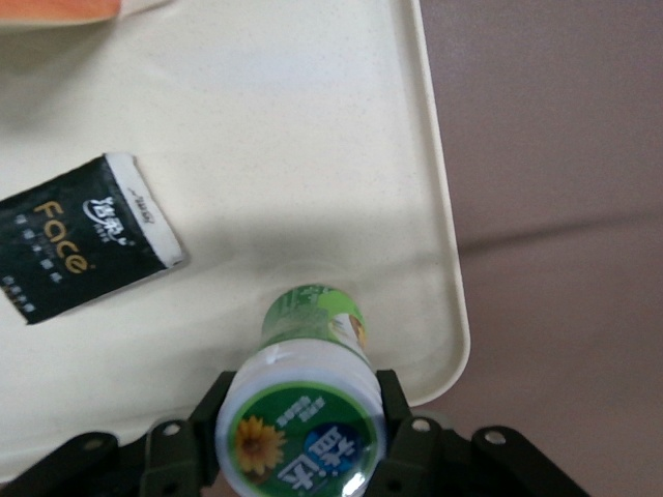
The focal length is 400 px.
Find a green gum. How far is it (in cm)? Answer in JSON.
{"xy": [303, 415], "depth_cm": 12.2}
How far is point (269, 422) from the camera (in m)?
0.122
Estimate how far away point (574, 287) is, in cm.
20.3
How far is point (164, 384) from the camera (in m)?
0.217
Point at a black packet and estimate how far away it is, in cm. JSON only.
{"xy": [78, 241], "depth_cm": 16.7}
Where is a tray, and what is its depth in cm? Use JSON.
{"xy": [312, 136], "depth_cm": 18.4}
